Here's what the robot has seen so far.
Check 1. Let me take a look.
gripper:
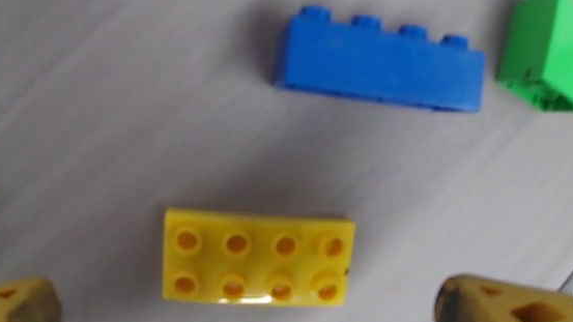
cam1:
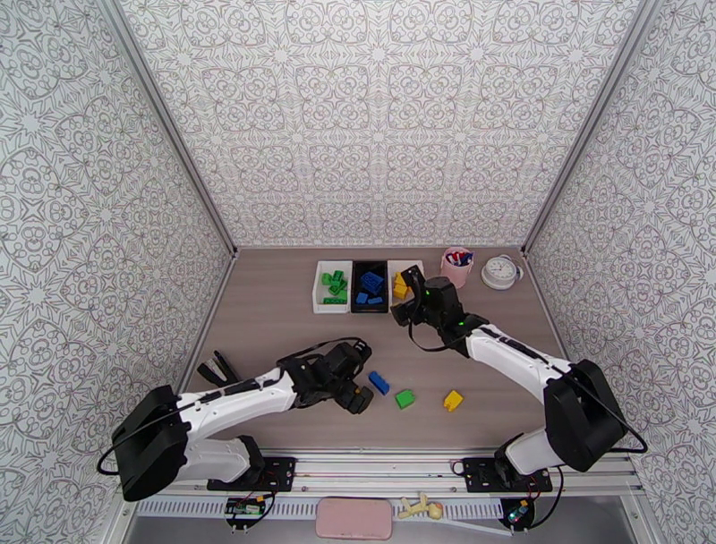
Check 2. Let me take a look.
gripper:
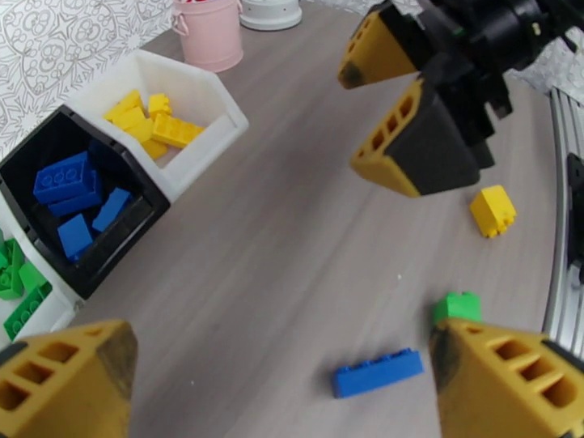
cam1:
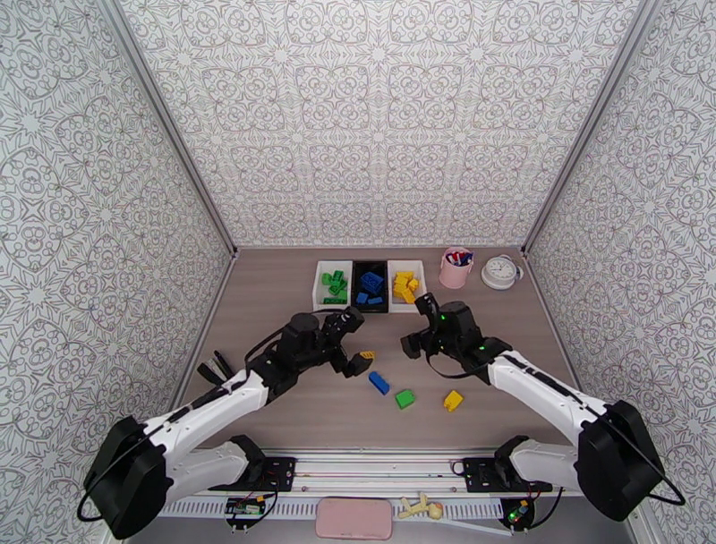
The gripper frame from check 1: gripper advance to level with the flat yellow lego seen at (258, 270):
1.5 in
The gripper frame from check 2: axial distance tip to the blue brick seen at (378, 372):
2.3 in
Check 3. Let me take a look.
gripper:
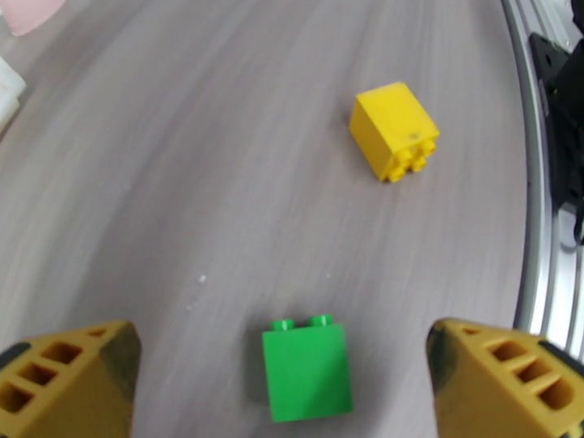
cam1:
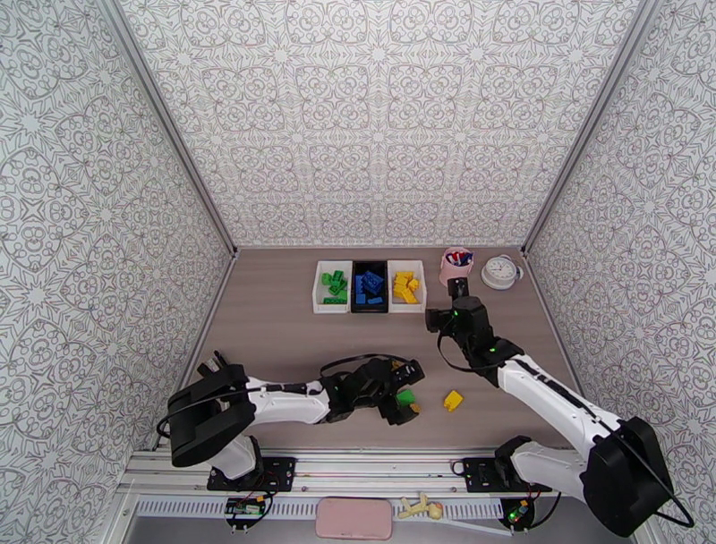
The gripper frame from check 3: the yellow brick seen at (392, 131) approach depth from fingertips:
3.7 in
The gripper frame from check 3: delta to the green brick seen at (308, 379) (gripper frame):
right 0.4 in / down 1.3 in / forward 0.3 in
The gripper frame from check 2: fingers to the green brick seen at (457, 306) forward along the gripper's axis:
3.7 in
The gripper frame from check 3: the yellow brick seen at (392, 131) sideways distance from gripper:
right 2.1 in
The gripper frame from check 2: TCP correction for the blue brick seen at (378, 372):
right 2.7 in / down 5.0 in
